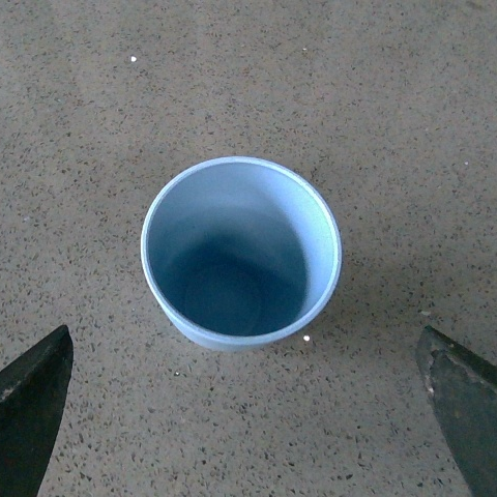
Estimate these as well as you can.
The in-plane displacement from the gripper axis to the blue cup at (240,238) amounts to 13 mm to the right and 38 mm down.
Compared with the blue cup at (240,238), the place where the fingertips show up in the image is lower.
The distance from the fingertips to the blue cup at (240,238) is 134 mm.
